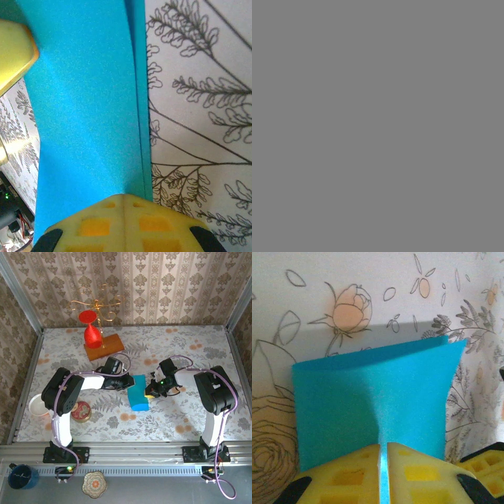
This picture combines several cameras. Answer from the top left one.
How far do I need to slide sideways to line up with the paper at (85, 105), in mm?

left 17 mm

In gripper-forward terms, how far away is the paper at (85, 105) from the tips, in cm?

around 1.0 cm

